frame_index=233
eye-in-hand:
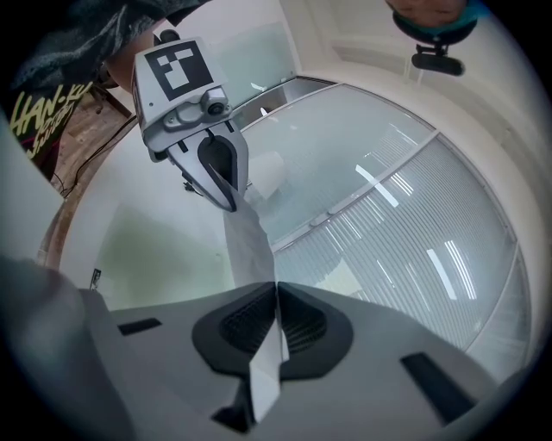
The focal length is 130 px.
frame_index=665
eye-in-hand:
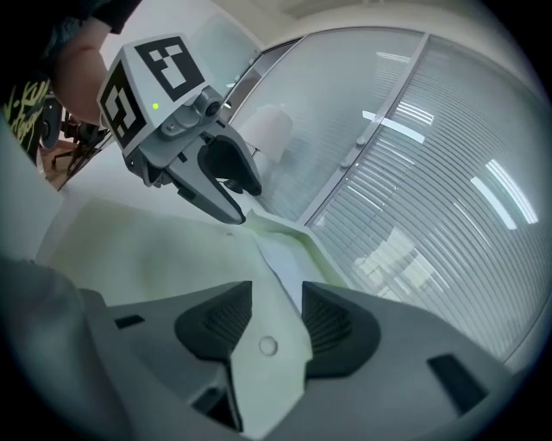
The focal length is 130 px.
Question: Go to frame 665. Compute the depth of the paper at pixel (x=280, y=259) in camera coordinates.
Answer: approx. 278 millimetres

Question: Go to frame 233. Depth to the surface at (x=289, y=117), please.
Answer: approx. 856 millimetres

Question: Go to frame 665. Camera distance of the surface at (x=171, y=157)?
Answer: approx. 80 millimetres

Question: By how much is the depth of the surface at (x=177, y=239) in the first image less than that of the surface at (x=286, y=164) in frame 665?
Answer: 296 millimetres

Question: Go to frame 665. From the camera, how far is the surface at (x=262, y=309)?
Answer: approx. 166 millimetres

